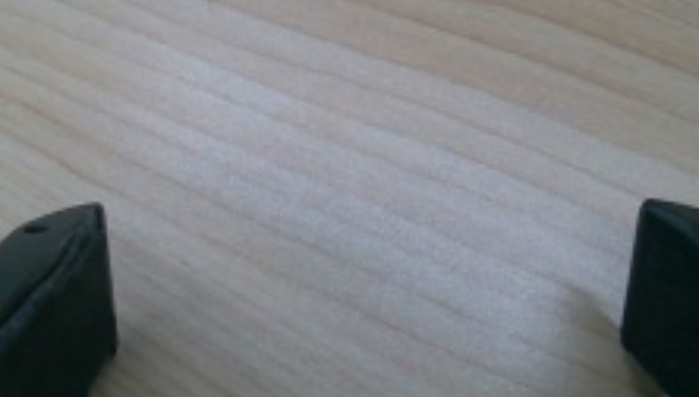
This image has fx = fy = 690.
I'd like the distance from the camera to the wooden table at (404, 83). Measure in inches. 5.1 in
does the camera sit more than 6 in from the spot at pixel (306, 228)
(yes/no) no
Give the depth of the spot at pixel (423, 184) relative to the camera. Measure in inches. 4.7 in
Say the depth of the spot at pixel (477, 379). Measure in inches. 4.1 in
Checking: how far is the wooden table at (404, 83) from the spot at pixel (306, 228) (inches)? 1.4 in
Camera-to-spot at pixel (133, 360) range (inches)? 4.0 in
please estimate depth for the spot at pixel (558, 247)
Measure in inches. 4.5 in
